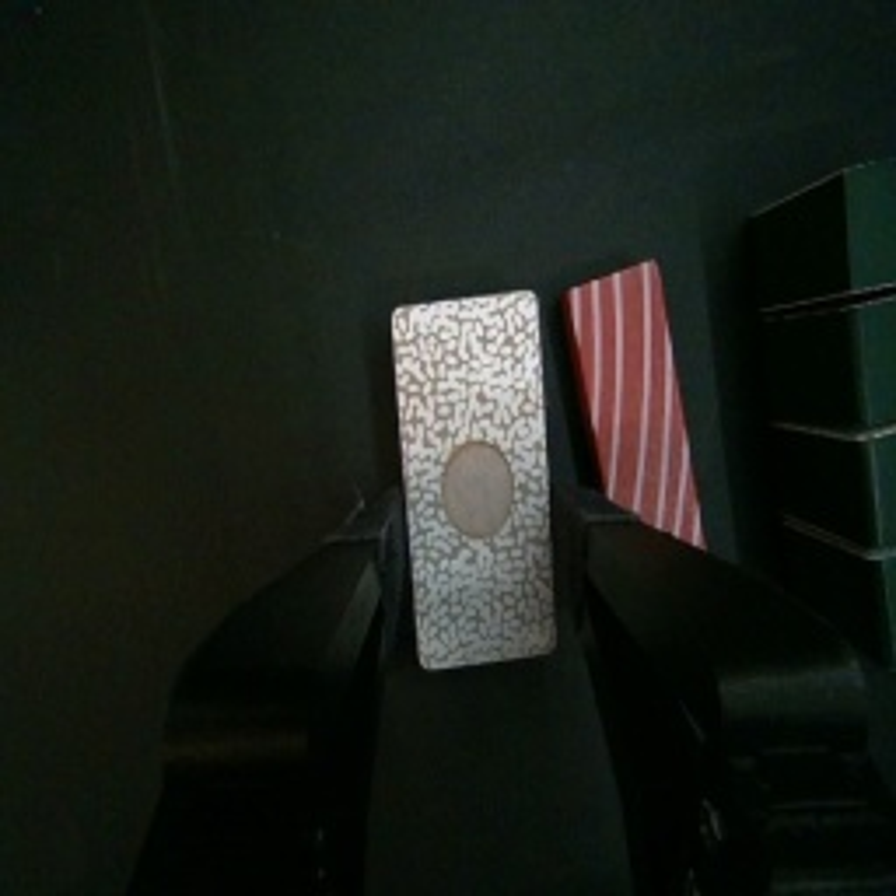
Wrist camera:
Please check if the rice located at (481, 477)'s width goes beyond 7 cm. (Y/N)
N

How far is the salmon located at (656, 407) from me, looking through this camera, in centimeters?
The depth is 14.6 cm.

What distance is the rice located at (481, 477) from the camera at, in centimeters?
Estimated at 13.6 cm.

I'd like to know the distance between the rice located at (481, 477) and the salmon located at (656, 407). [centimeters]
roughly 5.0 cm

